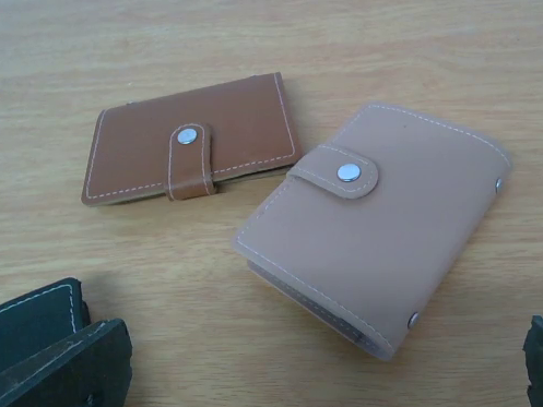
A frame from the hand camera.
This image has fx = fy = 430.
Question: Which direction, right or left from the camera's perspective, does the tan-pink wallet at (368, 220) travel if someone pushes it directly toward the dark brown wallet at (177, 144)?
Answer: left

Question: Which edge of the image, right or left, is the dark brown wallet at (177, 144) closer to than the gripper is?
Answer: left

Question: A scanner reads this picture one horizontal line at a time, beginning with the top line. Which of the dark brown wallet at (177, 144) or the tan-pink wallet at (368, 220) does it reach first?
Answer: the dark brown wallet

